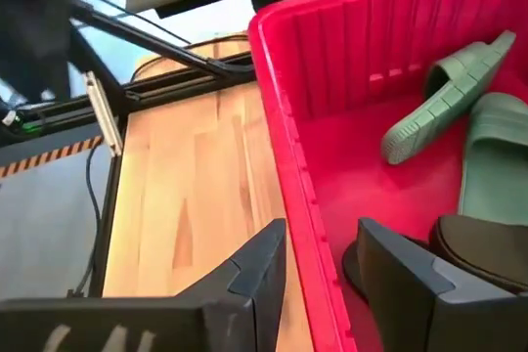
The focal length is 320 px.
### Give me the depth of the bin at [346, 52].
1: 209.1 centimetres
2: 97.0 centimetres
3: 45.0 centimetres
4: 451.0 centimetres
3

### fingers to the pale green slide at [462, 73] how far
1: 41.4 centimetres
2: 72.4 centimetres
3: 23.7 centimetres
1

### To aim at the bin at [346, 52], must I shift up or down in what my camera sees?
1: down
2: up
2

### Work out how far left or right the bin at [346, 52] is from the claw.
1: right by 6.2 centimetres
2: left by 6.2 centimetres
1

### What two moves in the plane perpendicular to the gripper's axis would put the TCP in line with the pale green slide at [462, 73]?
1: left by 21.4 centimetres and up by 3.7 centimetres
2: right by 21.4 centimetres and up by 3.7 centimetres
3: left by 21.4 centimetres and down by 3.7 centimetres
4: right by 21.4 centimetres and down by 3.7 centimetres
2

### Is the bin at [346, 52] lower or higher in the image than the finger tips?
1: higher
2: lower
1

